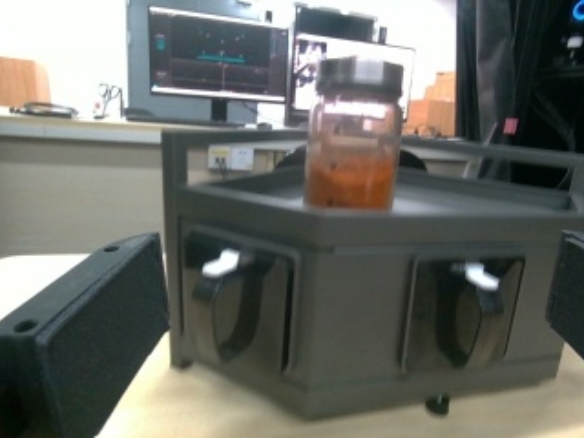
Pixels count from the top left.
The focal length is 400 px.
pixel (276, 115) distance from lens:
203 centimeters
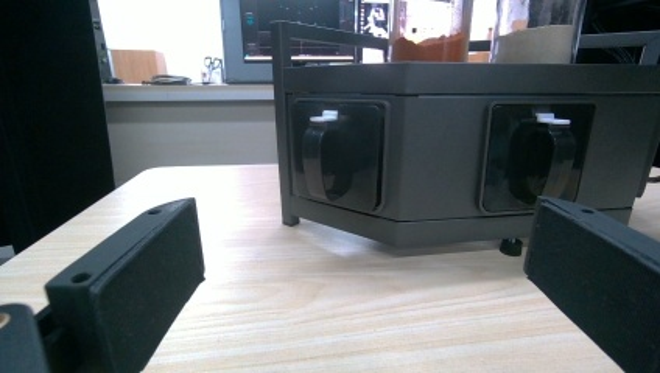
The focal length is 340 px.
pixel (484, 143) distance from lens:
23 centimeters
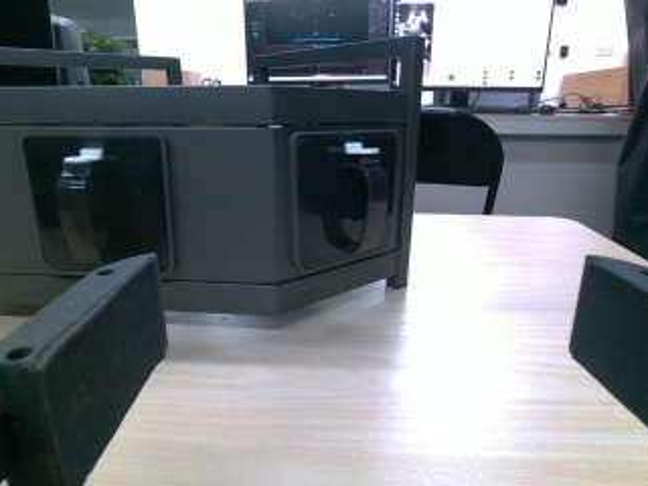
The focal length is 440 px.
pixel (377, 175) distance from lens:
30 centimeters
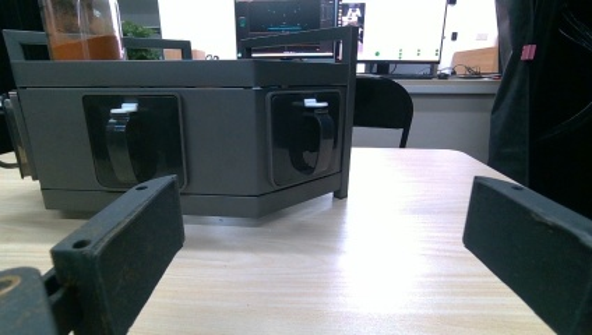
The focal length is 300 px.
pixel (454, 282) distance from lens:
22 centimeters
